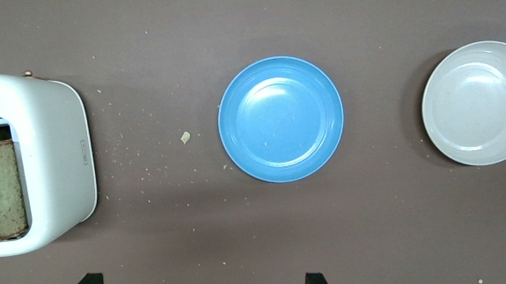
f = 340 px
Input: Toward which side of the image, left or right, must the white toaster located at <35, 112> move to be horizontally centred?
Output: right
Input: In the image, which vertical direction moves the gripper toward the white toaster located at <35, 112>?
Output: up
